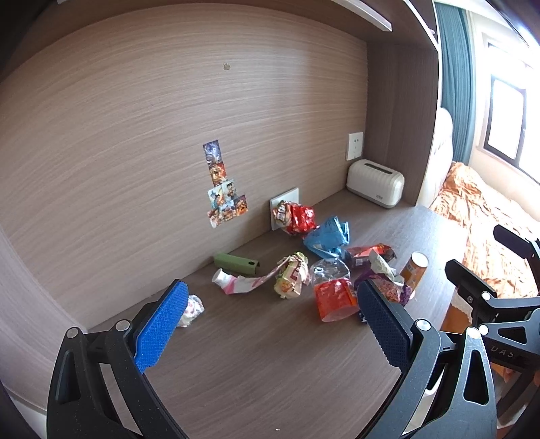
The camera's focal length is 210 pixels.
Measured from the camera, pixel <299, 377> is 24.0 cm away.
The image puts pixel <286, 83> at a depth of 33.1 cm.
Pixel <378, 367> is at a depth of 23.0 cm.
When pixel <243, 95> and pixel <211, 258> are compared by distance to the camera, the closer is pixel <243, 95>.
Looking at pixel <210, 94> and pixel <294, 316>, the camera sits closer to pixel <210, 94>.
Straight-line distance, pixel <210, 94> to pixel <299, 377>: 44.1 cm.
